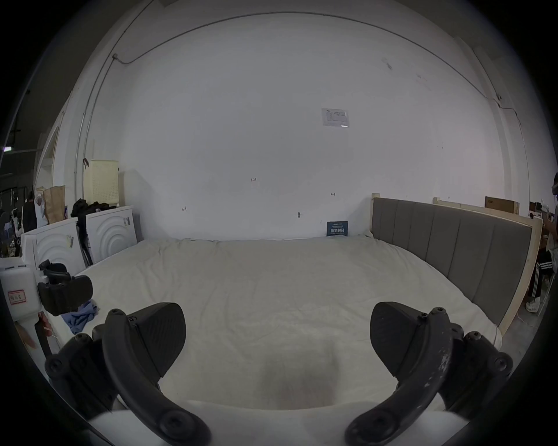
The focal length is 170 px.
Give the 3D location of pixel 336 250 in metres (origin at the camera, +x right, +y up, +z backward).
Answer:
(0.337, -0.159, -0.921)

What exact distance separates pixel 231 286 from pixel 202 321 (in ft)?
0.691

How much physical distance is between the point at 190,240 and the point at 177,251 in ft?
0.890

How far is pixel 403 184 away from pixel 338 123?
2.585 ft

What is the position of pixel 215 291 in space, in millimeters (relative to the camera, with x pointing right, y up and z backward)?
(-238, -255, -555)

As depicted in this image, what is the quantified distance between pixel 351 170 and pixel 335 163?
14.3 centimetres

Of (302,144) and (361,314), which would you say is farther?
(302,144)

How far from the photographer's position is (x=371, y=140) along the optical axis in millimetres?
1126

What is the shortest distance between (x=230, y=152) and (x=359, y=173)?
3.426 ft

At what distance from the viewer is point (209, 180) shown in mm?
1240

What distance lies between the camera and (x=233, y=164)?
121.1cm

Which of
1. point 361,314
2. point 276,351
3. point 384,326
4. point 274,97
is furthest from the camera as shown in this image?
point 274,97

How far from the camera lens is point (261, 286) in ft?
1.975

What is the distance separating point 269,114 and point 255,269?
1.144m

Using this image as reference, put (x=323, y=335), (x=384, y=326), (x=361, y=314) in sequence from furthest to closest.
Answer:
1. (x=361, y=314)
2. (x=323, y=335)
3. (x=384, y=326)

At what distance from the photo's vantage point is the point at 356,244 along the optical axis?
0.986 metres

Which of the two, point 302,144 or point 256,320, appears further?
point 302,144

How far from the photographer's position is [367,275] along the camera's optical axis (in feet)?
1.964

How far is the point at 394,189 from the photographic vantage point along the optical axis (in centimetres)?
119.2

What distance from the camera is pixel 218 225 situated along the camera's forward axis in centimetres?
130.3

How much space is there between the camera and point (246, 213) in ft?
4.194

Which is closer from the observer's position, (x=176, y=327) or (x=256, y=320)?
(x=176, y=327)

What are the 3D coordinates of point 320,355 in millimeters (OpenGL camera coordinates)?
(94, -305, -293)
